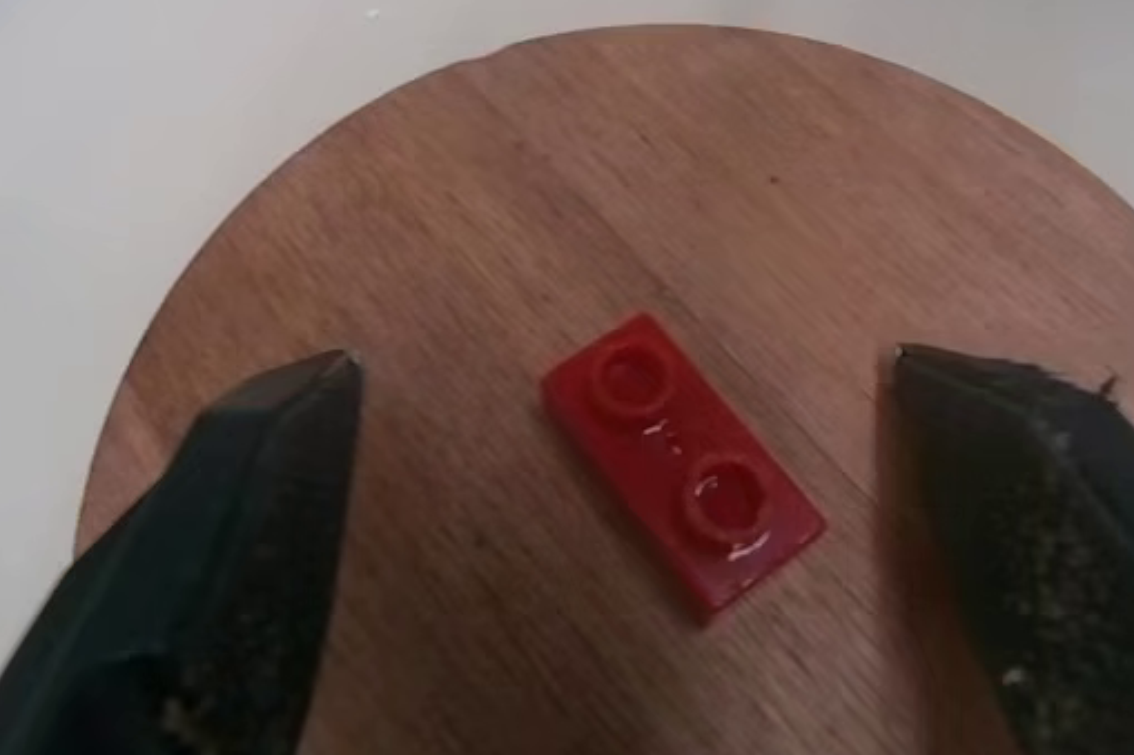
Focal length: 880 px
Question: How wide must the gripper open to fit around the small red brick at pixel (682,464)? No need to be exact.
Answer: 17 mm

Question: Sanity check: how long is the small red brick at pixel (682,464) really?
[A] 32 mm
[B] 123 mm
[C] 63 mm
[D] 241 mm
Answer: A

